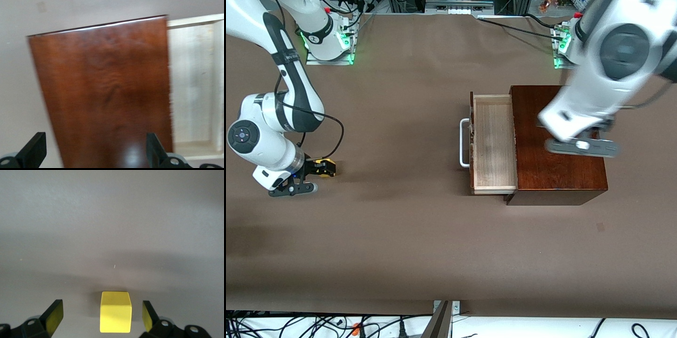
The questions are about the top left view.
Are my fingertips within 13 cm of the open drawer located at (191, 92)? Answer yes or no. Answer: no
